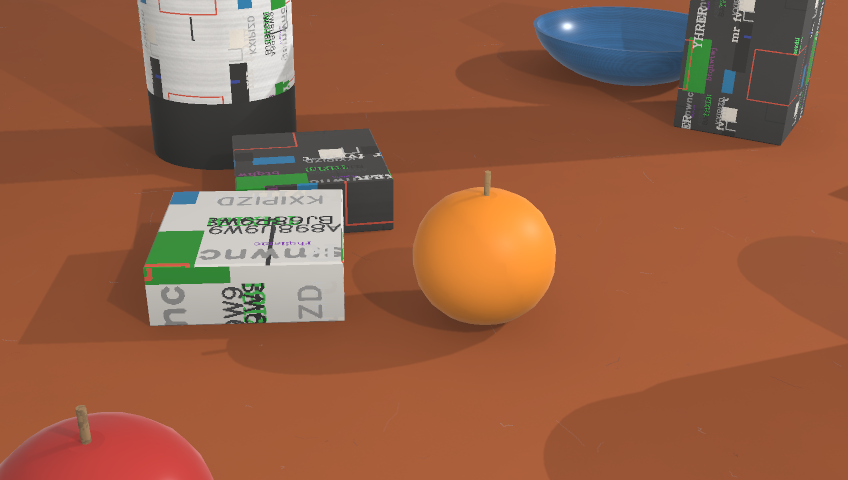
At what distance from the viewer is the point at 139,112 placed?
0.653 metres

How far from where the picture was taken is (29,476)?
23.0cm

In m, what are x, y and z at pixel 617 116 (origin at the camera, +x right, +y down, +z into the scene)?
(0.134, -0.086, 0.662)

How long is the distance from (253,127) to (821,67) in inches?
19.40

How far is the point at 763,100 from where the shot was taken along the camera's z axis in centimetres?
60.7

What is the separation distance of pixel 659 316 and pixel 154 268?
21.4 cm

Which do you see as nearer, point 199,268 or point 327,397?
point 327,397

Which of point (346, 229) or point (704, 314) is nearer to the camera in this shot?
point (704, 314)

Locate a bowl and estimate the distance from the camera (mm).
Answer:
(616, 35), 809 mm

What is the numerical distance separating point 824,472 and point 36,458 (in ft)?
0.809

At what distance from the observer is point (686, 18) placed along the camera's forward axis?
31.09 inches

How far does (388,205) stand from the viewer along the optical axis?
482 millimetres

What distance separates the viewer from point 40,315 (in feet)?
1.330

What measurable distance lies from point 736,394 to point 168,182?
1.088 ft

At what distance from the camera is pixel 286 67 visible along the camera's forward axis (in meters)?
0.564

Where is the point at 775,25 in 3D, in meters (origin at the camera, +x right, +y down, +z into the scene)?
(0.216, -0.132, 0.587)

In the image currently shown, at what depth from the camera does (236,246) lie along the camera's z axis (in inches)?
15.91

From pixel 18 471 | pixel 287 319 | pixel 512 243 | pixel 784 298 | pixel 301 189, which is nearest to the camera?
pixel 18 471
